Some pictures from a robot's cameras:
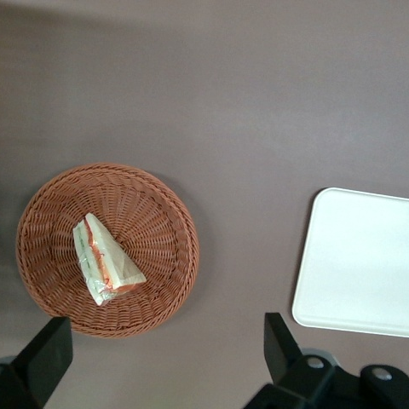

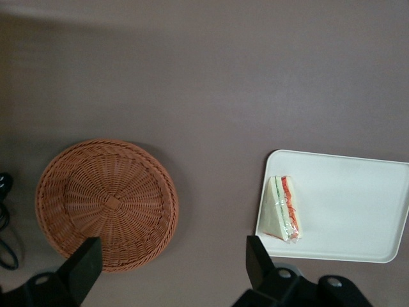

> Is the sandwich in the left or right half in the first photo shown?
left
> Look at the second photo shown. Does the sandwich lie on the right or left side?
right
